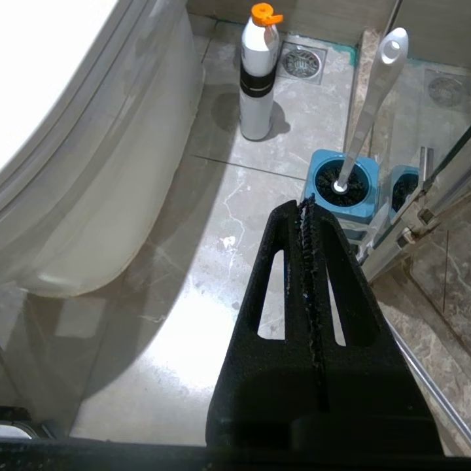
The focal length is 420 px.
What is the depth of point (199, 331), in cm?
65.1
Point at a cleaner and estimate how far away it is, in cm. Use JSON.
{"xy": [258, 78], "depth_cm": 65.2}
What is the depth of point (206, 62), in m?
0.862
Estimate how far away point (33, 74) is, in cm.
31.8
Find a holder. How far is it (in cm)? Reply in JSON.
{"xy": [345, 186], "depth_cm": 58.3}
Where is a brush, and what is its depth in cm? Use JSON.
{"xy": [371, 99], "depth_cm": 40.4}
